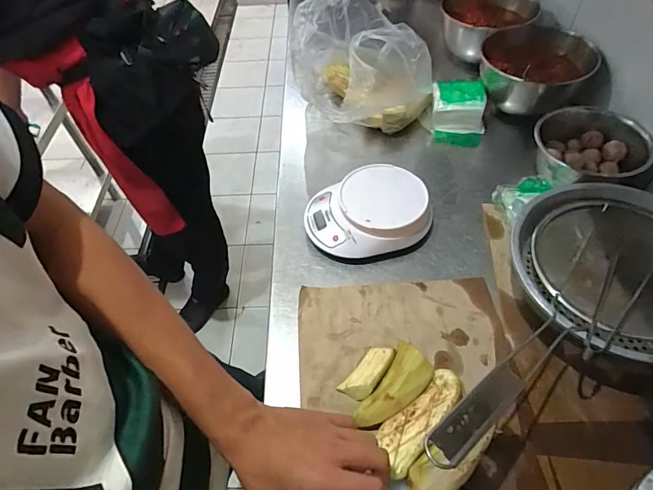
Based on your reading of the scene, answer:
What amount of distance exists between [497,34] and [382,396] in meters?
0.758

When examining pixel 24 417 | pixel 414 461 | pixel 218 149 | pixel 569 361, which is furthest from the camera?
pixel 218 149

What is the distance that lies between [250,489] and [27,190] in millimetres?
309

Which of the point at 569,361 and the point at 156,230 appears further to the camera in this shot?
the point at 156,230

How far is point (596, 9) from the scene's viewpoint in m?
0.891

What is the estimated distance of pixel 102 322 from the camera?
335mm

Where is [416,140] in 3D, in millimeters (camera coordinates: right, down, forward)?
(180, -210, 806)

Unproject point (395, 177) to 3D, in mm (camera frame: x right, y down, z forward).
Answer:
(113, -109, 653)

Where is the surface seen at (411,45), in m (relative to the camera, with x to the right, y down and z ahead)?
(0.147, -0.346, 0.696)

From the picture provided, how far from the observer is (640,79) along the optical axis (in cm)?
97.8

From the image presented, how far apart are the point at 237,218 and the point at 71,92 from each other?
44.86 inches

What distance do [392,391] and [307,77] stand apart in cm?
57.3

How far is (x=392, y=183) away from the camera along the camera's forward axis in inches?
25.43

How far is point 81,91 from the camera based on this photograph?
766mm

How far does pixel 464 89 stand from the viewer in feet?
2.619

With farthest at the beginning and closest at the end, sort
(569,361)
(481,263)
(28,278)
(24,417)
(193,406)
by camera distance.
1. (481,263)
2. (569,361)
3. (193,406)
4. (28,278)
5. (24,417)

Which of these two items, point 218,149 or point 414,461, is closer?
point 414,461

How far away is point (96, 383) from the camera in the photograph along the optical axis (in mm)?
278

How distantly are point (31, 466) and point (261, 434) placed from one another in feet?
0.630

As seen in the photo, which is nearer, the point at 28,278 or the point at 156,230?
the point at 28,278

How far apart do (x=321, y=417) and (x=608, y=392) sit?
0.361m

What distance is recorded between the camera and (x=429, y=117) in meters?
0.802

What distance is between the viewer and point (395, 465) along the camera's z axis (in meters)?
0.423
